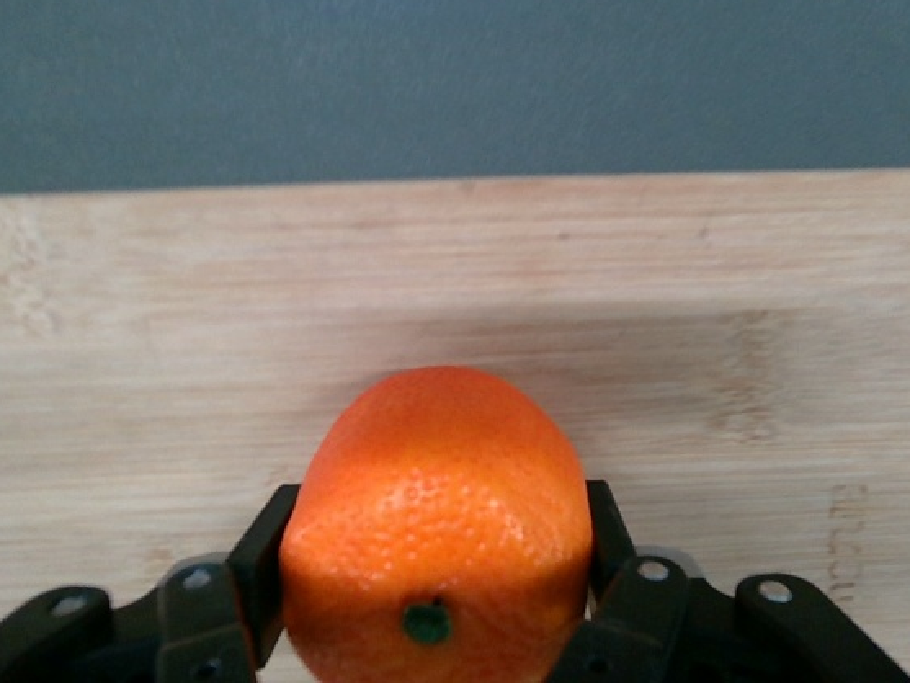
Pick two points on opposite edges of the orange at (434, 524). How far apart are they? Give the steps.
Real size ≈ 5.9 cm
Endpoints: (289, 524), (590, 524)
Size in pixels = 590 - 289 = 301 px
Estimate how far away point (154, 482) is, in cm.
16.8
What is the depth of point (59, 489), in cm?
16.7
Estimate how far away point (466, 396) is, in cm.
13.3
